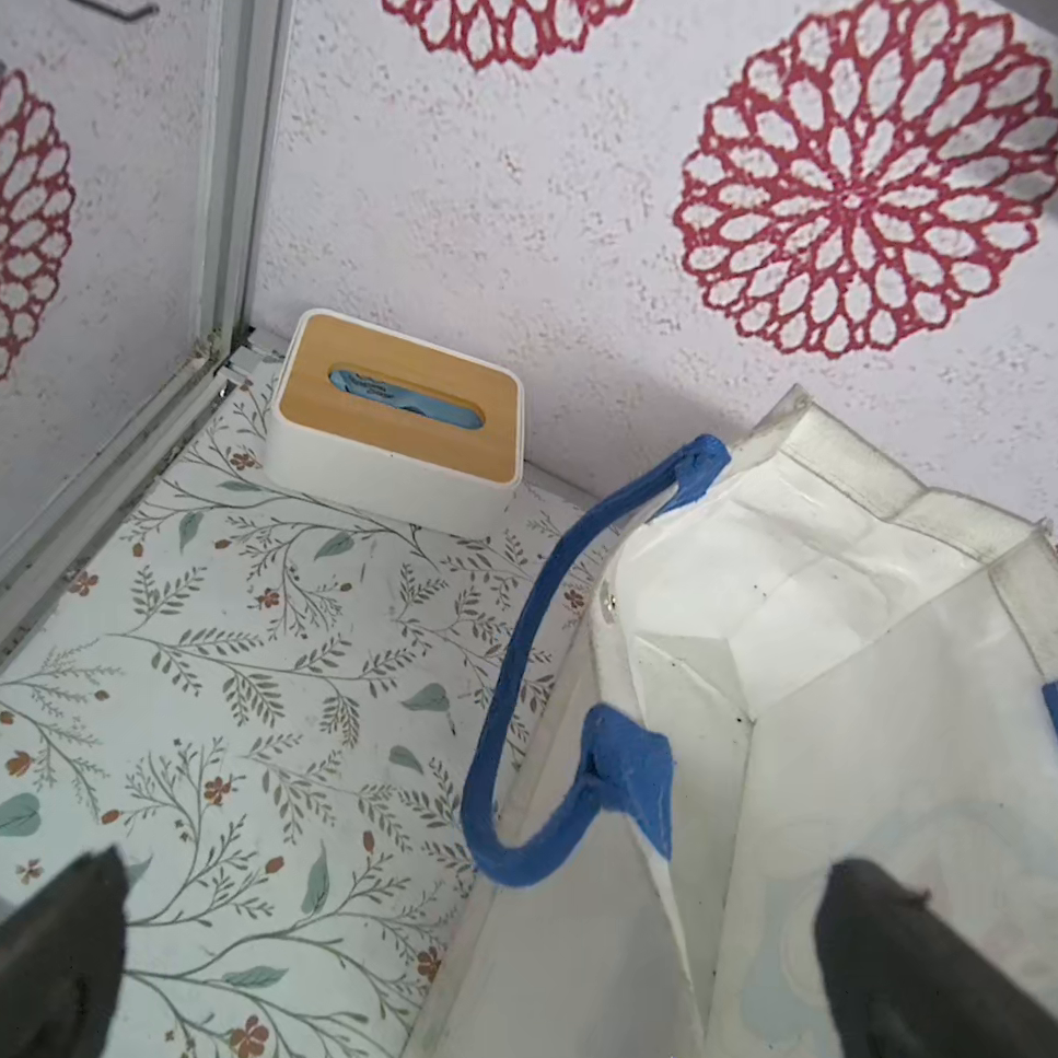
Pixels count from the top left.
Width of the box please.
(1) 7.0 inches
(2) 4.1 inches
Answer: 1
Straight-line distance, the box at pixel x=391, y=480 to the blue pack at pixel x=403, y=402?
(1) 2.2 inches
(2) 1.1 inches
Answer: 1
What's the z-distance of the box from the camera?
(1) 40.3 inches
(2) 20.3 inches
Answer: 2
